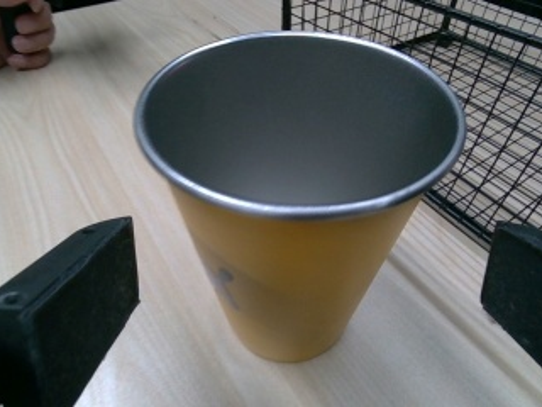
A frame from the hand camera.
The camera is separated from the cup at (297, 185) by 165 mm.
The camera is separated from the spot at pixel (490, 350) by 165 mm.
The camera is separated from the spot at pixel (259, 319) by 124 mm.
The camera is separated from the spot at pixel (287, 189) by 167 mm.
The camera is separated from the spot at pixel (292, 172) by 161 mm.
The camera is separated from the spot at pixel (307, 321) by 122 mm.
